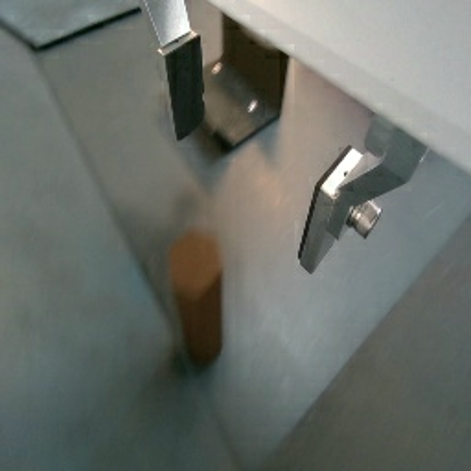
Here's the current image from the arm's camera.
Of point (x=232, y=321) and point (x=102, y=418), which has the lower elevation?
point (x=232, y=321)

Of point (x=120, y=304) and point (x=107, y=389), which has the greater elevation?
point (x=107, y=389)

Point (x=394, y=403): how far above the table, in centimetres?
roughly 4.4 centimeters

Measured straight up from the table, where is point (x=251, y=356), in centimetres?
roughly 0.0 centimeters

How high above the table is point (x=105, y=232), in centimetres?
roughly 2.3 centimeters

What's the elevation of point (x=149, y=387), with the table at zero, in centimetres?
roughly 3.7 centimeters

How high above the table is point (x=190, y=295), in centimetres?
roughly 10.1 centimeters

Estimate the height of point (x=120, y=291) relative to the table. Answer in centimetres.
roughly 3.1 centimeters

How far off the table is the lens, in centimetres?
roughly 23.8 centimeters

